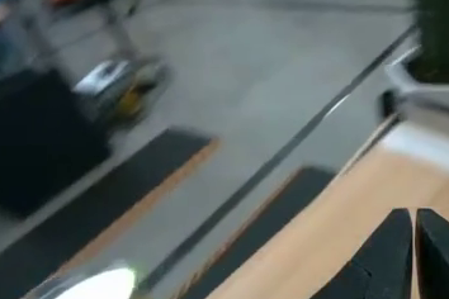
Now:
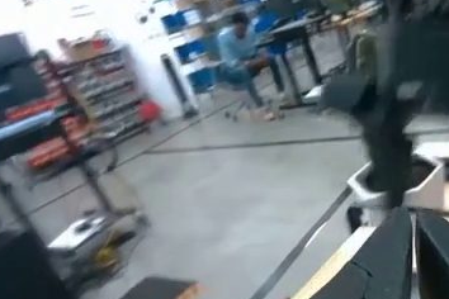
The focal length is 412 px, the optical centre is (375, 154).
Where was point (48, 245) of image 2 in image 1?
[74, 87]
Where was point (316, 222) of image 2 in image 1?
[339, 92]
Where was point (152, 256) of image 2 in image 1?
[175, 108]
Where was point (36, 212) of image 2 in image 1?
[59, 51]
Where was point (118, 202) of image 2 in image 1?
[141, 49]
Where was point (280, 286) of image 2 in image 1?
[297, 155]
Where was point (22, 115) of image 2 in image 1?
out of view
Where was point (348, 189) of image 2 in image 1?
[376, 63]
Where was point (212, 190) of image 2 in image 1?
[234, 49]
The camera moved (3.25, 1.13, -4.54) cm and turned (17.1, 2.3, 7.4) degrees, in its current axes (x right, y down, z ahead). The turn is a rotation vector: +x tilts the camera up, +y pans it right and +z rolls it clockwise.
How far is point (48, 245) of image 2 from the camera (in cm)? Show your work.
Same point in image 1: (74, 87)
Lens distortion: small
Corrected for the turn = (74, 87) rotated by (-17.1, -2.3, -7.4) degrees = (46, 253)
Parallax in y = 253 − 245 = 8 px, too small to triangulate
Estimated depth ≈ 280.6 cm
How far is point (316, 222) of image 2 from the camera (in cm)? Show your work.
Same point in image 1: (339, 92)
Lens distortion: small
Corrected for the turn = (339, 92) rotated by (-17.1, -2.3, -7.4) degrees = (322, 222)
Parallax in x = 322 − 316 = 6 px, too small to triangulate
Estimated depth ≈ 257.3 cm
